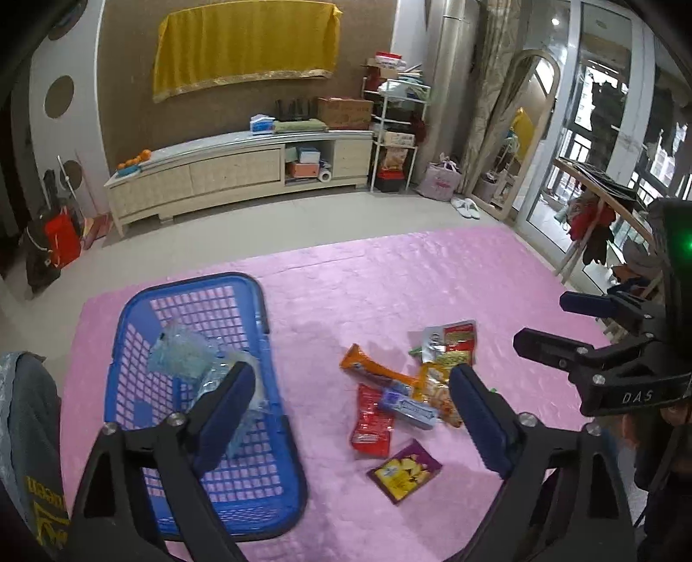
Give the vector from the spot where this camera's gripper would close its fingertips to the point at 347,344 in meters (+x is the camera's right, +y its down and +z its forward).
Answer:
(-0.005, 0.042, 0.235)

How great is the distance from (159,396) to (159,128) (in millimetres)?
1684

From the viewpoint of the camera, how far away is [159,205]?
3.816ft

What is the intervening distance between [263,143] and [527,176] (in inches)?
67.33

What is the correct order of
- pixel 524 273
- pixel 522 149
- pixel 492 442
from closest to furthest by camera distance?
pixel 492 442 → pixel 524 273 → pixel 522 149

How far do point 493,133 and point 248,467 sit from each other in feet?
7.239

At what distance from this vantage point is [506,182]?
1.933 meters

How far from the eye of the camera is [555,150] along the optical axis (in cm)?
120.4

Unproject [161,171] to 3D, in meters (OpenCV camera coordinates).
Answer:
(-1.006, -0.625, 1.041)

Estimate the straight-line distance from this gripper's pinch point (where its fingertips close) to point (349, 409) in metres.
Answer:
0.202

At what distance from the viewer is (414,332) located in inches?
15.33

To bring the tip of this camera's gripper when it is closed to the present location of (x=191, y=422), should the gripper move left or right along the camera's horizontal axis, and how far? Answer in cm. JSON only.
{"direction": "left", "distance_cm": 5.0}

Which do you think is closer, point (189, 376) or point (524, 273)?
point (189, 376)

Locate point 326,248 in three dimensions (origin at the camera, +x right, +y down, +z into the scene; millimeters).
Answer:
(-48, -80, 514)

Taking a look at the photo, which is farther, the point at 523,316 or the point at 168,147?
the point at 168,147

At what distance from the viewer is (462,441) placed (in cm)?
27.3

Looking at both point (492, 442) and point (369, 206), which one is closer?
point (492, 442)

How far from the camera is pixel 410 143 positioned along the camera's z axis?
1.492 m

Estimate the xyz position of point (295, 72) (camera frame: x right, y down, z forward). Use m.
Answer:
(-0.326, -1.262, 1.142)

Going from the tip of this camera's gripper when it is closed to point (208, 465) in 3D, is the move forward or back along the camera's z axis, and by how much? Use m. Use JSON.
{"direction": "back", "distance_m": 0.070}

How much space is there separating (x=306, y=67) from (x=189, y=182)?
0.949 meters

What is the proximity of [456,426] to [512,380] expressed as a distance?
0.419ft

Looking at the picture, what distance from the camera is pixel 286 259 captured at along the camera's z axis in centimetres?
47.9

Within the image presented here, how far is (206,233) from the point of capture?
3.931 feet

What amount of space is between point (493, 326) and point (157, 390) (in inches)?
19.86

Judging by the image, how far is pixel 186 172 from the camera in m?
1.122

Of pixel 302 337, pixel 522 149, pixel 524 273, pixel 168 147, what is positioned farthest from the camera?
pixel 522 149
